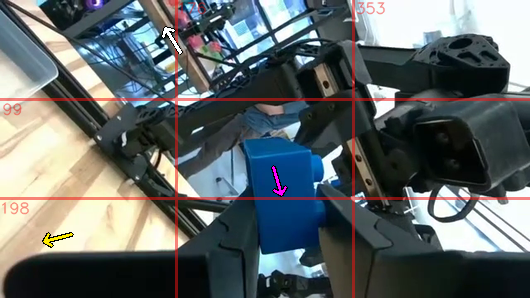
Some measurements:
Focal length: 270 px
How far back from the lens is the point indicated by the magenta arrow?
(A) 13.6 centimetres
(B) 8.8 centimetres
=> B
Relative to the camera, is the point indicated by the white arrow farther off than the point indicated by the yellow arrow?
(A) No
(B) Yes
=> B
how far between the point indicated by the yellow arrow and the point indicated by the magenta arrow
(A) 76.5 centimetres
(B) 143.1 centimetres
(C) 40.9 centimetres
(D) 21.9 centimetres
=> C
